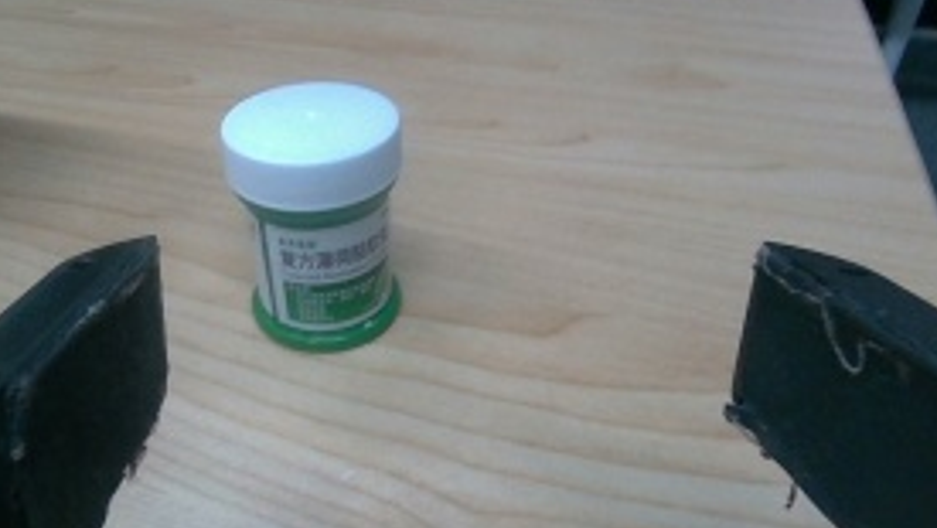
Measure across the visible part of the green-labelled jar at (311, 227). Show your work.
Physical span ≈ 6.4 cm
Endpoints: (311, 83), (311, 349)
Span in pixels = 349 − 83 = 266 px
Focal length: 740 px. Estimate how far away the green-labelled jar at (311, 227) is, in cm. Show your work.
Depth = focal length × physical span / span in pixels = 740 × 6.4 / 266 = 17.8 cm
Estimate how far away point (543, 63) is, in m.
0.328
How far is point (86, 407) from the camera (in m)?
0.074
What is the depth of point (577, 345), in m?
0.185
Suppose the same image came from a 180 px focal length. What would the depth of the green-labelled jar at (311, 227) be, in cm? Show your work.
Depth = focal length × physical span / span in pixels = 180 × 6.4 / 266 = 4.3 cm
